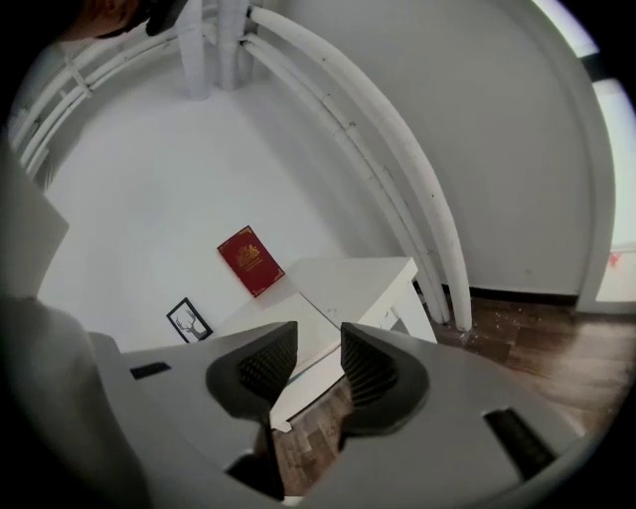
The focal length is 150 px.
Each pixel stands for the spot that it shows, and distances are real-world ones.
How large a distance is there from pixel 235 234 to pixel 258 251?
126 mm

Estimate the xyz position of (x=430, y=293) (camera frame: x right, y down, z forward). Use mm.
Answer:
(576, 220, 652)

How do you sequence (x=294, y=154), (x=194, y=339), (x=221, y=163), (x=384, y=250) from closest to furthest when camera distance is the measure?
(x=194, y=339) → (x=221, y=163) → (x=294, y=154) → (x=384, y=250)

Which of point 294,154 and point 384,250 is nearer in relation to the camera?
point 294,154

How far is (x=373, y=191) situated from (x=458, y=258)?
0.415m

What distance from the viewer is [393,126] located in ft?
1.135

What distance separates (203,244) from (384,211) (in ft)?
2.595

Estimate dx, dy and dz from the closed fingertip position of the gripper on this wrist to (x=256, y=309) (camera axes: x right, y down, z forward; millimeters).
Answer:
(-190, 134, 335)

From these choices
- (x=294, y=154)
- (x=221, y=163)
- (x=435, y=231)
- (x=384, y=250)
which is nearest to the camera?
(x=435, y=231)

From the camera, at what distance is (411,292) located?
0.677 ft

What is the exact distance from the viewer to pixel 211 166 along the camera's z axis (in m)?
0.579

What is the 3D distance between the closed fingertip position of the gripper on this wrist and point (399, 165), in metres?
0.546

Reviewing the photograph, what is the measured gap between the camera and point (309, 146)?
0.756m

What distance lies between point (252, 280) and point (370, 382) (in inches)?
24.52

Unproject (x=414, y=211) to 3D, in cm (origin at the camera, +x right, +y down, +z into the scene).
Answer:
(35.3, -14.7, 48.7)

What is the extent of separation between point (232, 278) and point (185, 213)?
37.4cm

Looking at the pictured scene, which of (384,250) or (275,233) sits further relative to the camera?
(384,250)

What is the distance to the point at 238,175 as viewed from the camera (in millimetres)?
629

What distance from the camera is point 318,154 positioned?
774 mm

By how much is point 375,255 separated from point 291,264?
50.2 cm

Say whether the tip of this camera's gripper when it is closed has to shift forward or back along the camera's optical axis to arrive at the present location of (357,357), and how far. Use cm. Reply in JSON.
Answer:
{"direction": "back", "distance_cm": 2.4}

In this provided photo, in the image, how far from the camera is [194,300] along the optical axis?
53.8cm

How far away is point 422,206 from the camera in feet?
1.423

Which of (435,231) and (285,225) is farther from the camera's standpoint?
(285,225)

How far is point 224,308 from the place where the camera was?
586mm

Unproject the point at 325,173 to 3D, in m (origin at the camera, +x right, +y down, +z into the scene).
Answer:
(0.038, -0.436, 0.786)

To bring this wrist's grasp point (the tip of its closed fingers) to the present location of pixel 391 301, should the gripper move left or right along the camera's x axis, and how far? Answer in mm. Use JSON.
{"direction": "right", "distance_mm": 94}
